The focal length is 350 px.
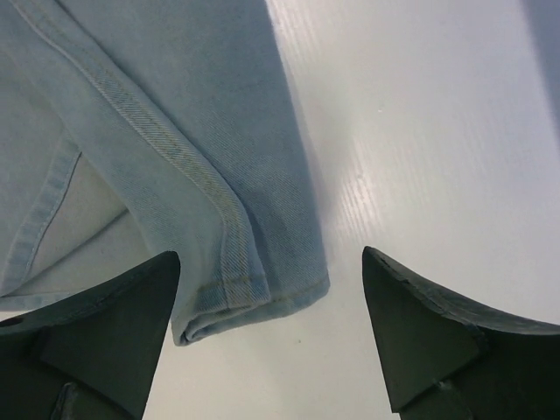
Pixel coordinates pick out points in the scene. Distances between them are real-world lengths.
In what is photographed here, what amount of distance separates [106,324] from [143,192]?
0.104 metres

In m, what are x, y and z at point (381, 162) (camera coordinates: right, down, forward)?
(0.062, -0.032, 0.219)

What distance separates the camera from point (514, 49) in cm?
19.9

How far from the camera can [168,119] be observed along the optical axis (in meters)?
0.168

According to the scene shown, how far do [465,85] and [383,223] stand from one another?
0.314 ft

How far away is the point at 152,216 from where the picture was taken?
0.184 metres

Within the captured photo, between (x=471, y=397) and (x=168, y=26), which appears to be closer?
(x=471, y=397)

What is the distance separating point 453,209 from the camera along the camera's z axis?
0.224 m

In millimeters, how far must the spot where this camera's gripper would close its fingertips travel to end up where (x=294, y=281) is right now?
35

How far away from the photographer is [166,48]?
0.543 ft

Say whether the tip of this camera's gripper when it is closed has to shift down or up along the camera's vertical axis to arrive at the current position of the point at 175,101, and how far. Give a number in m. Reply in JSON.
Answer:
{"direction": "up", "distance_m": 0.074}

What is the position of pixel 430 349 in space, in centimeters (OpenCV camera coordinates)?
(3.5, 3.2, 8.1)

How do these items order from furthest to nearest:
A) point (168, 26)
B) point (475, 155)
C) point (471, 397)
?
1. point (475, 155)
2. point (168, 26)
3. point (471, 397)

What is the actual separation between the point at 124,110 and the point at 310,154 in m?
0.108

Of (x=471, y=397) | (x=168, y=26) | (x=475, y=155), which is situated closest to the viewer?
(x=471, y=397)

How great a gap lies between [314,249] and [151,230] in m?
0.088

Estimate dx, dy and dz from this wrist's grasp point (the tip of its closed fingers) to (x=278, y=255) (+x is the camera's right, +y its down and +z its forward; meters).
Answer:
(0.003, 0.002, 0.027)

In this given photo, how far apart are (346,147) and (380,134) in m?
0.022

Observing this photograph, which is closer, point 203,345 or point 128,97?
point 128,97

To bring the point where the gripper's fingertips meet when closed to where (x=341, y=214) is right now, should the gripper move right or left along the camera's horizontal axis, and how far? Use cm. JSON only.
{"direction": "right", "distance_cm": 4.4}

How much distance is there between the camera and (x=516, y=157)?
0.703 ft

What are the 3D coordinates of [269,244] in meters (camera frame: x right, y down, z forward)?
(-0.007, 0.016, 0.174)

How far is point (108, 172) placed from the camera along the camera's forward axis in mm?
183

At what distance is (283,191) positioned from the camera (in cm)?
17.5

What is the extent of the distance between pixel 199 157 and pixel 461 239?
0.577 feet

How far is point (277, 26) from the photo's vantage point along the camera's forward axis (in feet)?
0.655
